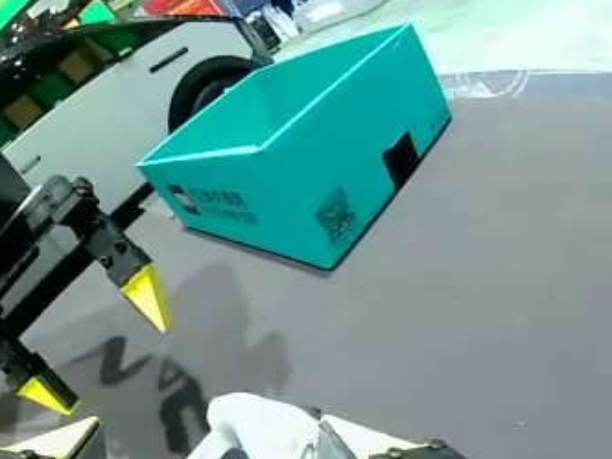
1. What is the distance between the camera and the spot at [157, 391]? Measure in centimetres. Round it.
35 cm.
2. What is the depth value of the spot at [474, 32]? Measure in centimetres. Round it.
310 cm.
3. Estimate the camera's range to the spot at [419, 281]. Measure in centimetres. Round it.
32 cm.
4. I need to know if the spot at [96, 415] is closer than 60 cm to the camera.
Yes.
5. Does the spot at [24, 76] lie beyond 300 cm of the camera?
No.
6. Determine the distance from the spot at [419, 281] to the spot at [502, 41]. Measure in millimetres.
3316 mm.
